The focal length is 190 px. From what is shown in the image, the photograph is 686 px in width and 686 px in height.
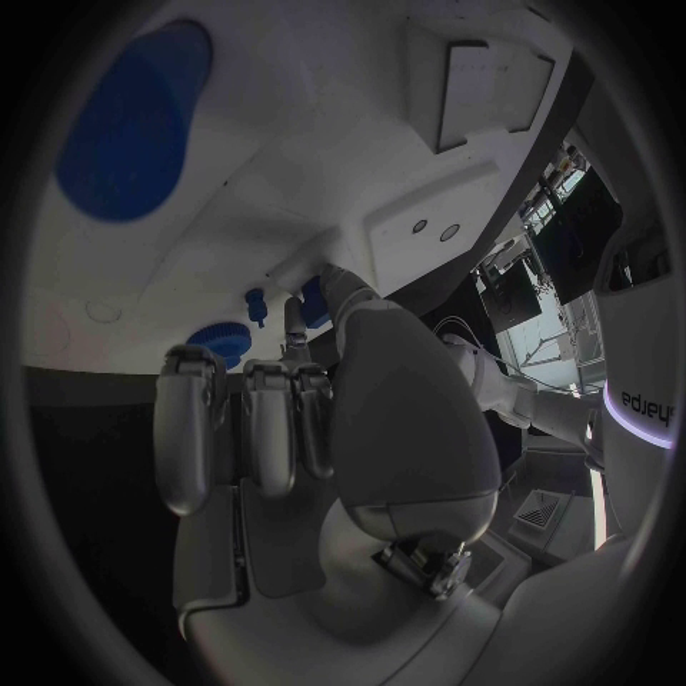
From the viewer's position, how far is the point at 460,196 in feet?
0.36

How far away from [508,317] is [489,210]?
1527 mm

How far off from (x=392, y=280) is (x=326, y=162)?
0.16 meters

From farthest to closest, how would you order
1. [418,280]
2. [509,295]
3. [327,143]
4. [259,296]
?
[509,295] > [418,280] > [259,296] > [327,143]

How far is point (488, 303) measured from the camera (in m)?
1.29

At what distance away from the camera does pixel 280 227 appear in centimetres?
9.2

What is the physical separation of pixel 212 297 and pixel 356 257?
0.11m

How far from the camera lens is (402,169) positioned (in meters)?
0.09

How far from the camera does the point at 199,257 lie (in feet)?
0.26

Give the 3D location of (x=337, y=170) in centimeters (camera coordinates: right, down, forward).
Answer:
(0.0, -6.4, 7.5)

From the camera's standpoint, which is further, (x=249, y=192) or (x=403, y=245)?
(x=403, y=245)

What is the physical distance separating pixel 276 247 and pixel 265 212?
2.5cm

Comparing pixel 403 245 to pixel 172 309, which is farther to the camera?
pixel 403 245

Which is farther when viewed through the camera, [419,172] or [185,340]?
[185,340]

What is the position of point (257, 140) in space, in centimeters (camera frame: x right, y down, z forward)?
(-2.4, -4.8, 4.2)

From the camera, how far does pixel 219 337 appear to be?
0.447 feet

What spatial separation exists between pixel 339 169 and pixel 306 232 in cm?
3.6

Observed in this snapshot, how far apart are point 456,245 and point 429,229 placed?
0.288 feet

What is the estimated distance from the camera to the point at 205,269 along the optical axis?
0.284ft

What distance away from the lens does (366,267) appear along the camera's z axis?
165 mm

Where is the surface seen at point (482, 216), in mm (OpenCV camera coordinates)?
(152, -107, 153)

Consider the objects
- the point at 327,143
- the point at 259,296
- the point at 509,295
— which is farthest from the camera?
the point at 509,295

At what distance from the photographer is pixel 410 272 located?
8.43 inches
